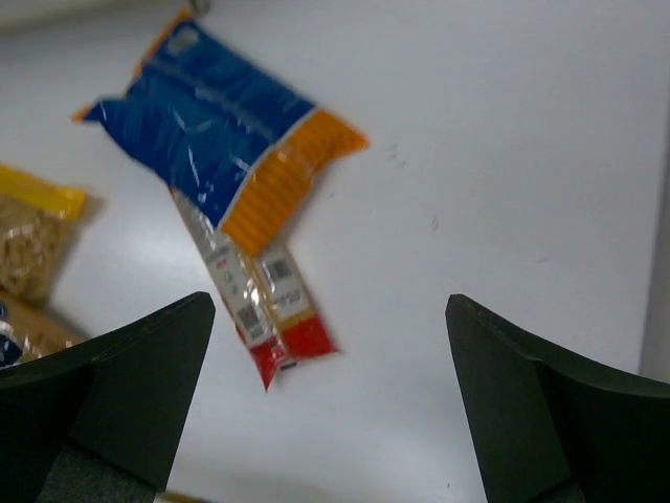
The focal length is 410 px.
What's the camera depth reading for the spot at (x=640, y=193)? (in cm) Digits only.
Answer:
45.1
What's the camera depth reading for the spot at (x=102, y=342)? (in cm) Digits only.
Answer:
9.5
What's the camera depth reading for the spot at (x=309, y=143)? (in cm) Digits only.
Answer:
43.2
